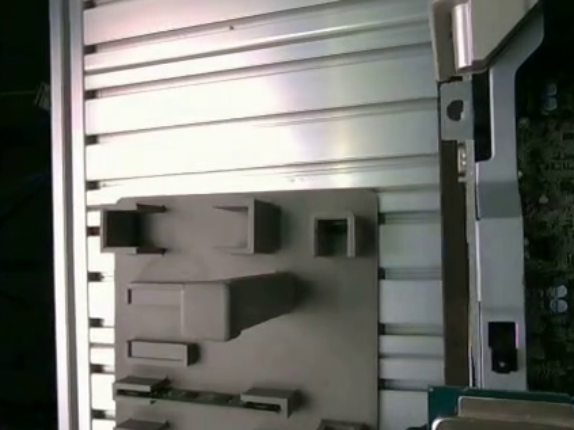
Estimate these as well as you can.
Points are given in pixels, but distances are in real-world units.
| point (475, 87) distance from point (178, 175) | 0.203 m |
| camera-to-point (178, 175) distance | 0.349 m |
| measured depth of point (481, 4) | 0.194 m |
